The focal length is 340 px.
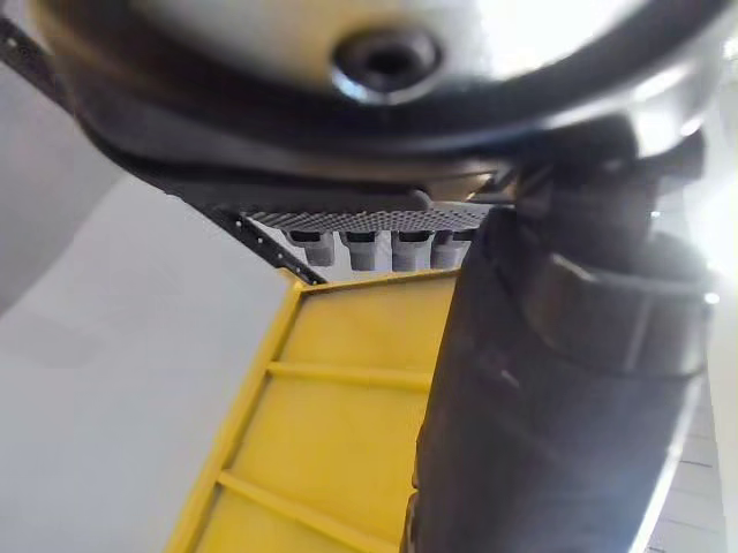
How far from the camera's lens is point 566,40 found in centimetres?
4.0

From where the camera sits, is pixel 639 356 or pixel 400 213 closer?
pixel 639 356

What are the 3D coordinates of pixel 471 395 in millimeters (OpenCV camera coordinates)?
(14, 17, 58)

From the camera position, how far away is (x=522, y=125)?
0.148 feet

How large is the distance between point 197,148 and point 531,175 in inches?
1.94

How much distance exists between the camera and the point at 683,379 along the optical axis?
45mm

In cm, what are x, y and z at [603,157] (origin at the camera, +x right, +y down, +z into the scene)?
(3.1, -1.9, 4.8)

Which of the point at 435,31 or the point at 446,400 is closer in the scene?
the point at 435,31

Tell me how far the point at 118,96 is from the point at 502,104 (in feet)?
0.166

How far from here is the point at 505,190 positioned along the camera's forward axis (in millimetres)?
54

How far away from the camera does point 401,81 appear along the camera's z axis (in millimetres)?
45

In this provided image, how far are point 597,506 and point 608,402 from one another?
1.8 cm

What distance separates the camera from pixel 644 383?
1.85 inches

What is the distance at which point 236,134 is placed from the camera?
4.9 centimetres

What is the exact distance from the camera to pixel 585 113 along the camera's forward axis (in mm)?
44

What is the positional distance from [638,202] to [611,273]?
1.1 centimetres
